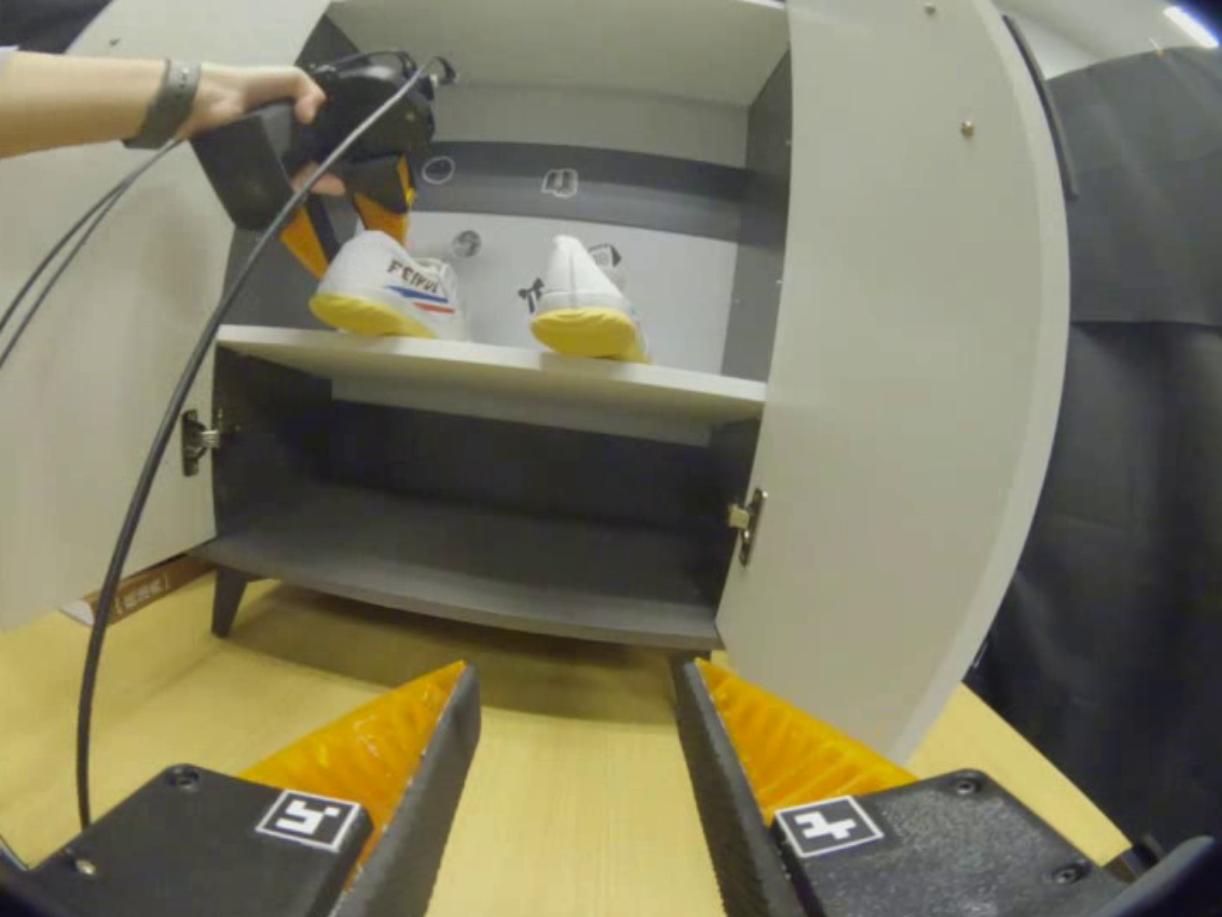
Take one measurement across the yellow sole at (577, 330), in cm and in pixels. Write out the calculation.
Actual size: about 7.0 cm
Edge pixels: (531, 326), (639, 337)
Apparent size = sqrt((639 - 531)^2 + (337 - 326)^2) = 109 px
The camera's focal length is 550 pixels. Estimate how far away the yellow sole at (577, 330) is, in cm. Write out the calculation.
Distance = focal length * actual size / apparent size = 550 * 7.0 / 109 = 35.3 cm
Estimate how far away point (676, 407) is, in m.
0.475
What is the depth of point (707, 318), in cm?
62.4
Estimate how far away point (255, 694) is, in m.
0.365
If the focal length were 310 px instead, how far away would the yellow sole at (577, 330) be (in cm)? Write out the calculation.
Distance = focal length * actual size / apparent size = 310 * 7.0 / 109 = 19.9 cm
